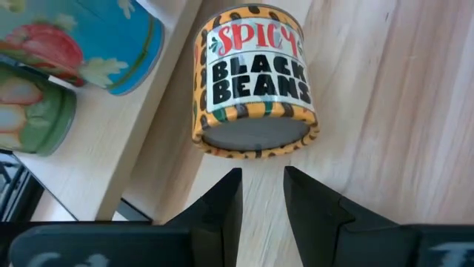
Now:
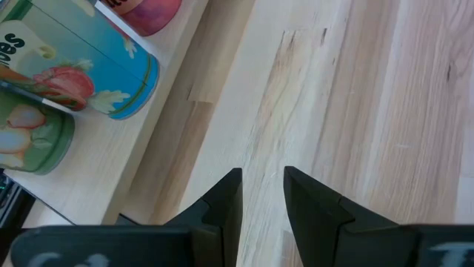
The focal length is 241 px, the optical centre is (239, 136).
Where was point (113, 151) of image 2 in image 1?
[112, 132]
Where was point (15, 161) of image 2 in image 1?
[11, 141]
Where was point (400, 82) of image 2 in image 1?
out of view
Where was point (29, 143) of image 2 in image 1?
[24, 121]
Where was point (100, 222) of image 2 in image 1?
[96, 213]
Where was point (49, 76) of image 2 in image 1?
[23, 38]
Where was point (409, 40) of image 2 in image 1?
out of view
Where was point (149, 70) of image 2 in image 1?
[151, 34]
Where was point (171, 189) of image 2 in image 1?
[179, 177]
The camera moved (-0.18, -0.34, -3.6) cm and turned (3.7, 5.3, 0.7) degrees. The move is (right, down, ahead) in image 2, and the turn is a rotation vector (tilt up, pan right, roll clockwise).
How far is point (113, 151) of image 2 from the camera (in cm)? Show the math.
Match in image 1: (112, 132)
Lens distortion: small
Corrected for the turn = (112, 132) rotated by (-3.7, -5.3, -0.7) degrees = (82, 150)
Parallax in x = 82 - 113 = -31 px
Pixels from centre = 82 - 239 = -157 px
Depth = (focal length * move right - pixels from centre * move ahead) / parallax = (241 * (-0.18) - (-157) * (-3.6)) / (-31) = (-43.38 - 565.2) / (-31) = -608.58 / (-31) = 19.6 cm
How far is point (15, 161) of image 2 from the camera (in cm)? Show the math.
Match in image 1: (11, 141)
Lens distortion: small
Corrected for the turn = (11, 141) rotated by (-3.7, -5.3, -0.7) degrees = (-36, 161)
Parallax in x = -36 - 15 = -51 px
Pixels from centre = -36 - 239 = -275 px
Depth = (focal length * move right - pixels from centre * move ahead) / parallax = (241 * (-0.18) - (-275) * (-3.6)) / (-51) = (-43.38 - 990) / (-51) = -1033.38 / (-51) = 20.3 cm
